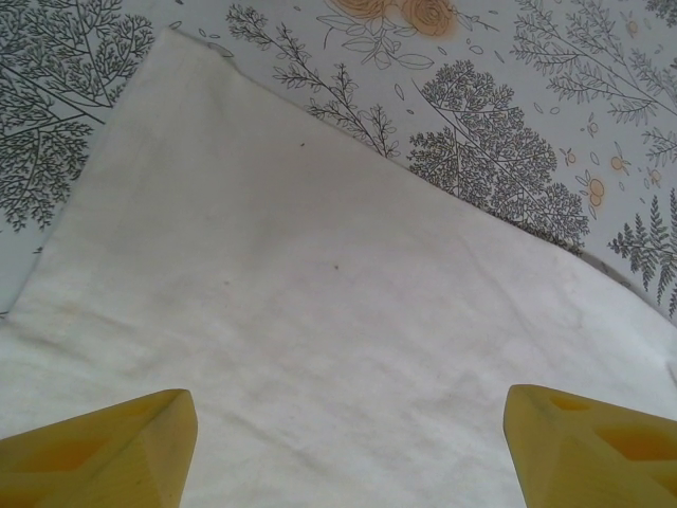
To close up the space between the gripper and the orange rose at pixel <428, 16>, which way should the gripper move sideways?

right

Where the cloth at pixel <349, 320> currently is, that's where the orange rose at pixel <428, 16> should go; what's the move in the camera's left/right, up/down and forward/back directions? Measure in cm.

left: 4.3cm, down: 15.8cm, back: 2.9cm

